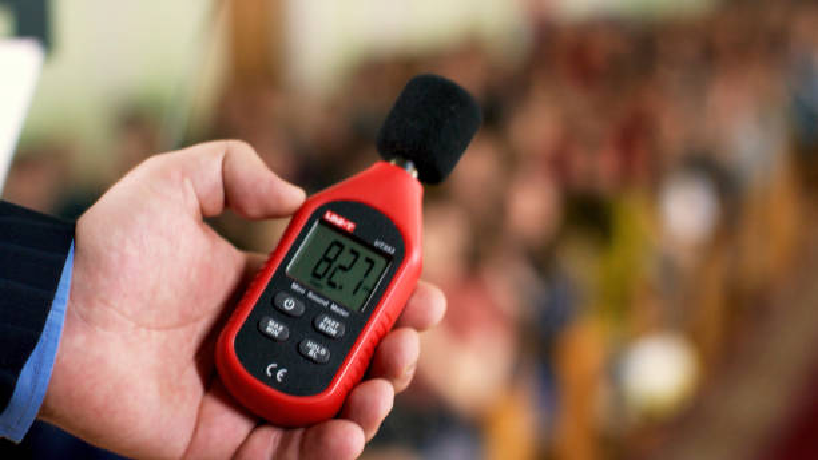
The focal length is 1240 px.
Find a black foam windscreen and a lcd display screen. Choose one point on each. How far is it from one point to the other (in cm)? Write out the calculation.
Black foam windscreen: at (429, 126), depth ≈ 45.3 cm
Lcd display screen: at (337, 266), depth ≈ 46.6 cm
Difference in the image plane ≈ 6.2 cm
Depth difference = 46.6 - 45.3 = 1.3 cm
Distance = √(difference in the image plane² + depth difference²) = √(6.2² + 1.3²) = 6.3 cm
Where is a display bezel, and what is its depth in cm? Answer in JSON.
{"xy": [345, 237], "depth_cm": 46.9}
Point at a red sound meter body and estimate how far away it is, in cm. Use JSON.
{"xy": [310, 338], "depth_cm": 45.0}
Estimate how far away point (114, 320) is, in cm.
44.3
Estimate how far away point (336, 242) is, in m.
0.47
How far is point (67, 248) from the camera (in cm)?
44.1
